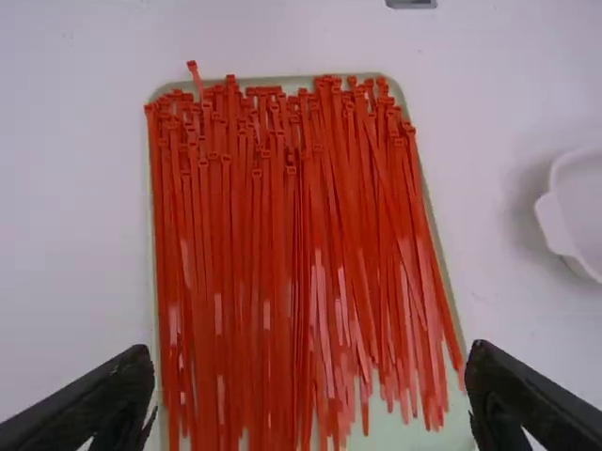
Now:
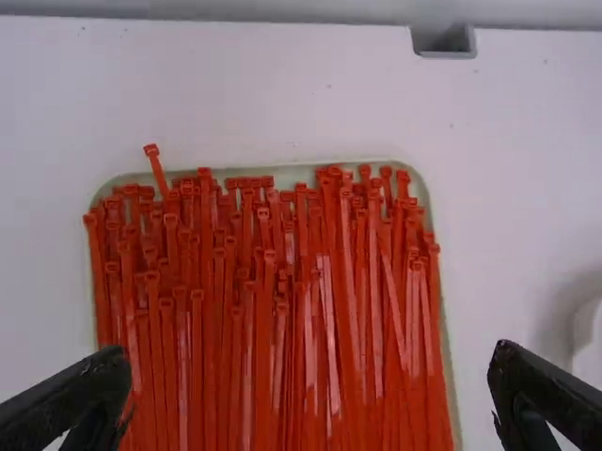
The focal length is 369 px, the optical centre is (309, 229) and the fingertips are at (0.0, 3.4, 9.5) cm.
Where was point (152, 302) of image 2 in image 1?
[193, 162]
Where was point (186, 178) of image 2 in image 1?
[218, 85]
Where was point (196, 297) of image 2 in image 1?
[225, 160]
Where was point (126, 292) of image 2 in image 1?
[174, 157]
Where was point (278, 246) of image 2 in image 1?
[286, 132]
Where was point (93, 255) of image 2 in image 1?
[150, 132]
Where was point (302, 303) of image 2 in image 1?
[307, 167]
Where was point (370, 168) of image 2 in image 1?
[356, 78]
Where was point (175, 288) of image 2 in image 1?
[209, 153]
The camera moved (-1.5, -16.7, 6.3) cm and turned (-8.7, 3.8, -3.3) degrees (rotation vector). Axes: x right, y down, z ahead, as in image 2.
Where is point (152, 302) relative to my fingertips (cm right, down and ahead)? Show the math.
Match in image 1: (193, 162)
Lens distortion: small
With the camera's turn undone = (193, 162) rotated by (8.7, -3.8, 3.3) degrees = (166, 92)
Disparity in y = 92 - 302 = -210 px
Pixels from centre = 92 - 229 = -137 px
Depth = (focal length × move down - pixels from centre × move ahead) / disparity = (369 × (-16.7) - (-137) × 6.3) / (-210) = (-6162.3 - (-863.1)) / (-210) = -5299.2 / (-210) = 25.2 cm
Right of the camera = (x - centre x) × depth / focal length = (152 - 309) × 25.2 / 369 = -10.7 cm
Down from the camera = (y - centre y) × depth / focal length = (302 - 229) × 25.2 / 369 = 5.0 cm
Offset = (right, down, depth) - fingertips = (-10.7, 5.0, 25.2) - (0.0, 3.4, 9.5) = (-10.7, 1.6, 15.7) cm
Between the fingers? no
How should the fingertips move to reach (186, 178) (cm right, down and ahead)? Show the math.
Match in image 1: (218, 85)
Lens distortion: small
With the camera's turn undone = (218, 85) rotated by (8.7, -3.8, 3.3) degrees = (194, 6)
Disparity in y = 6 - 178 = -172 px
Pixels from centre = 6 - 229 = -223 px
Depth = (focal length × move down - pixels from centre × move ahead) / disparity = (369 × (-16.7) - (-223) × 6.3) / (-172) = (-6162.3 - (-1404.9)) / (-172) = -4757.4 / (-172) = 27.7 cm
Right of the camera = (x - centre x) × depth / focal length = (186 - 309) × 27.7 / 369 = -9.2 cm
Down from the camera = (y - centre y) × depth / focal length = (178 - 229) × 27.7 / 369 = -3.8 cm
Offset = (right, down, depth) - fingertips = (-9.2, -3.8, 27.7) - (0.0, 3.4, 9.5) = (-9.2, -7.2, 18.2) cm
Between the fingers? no
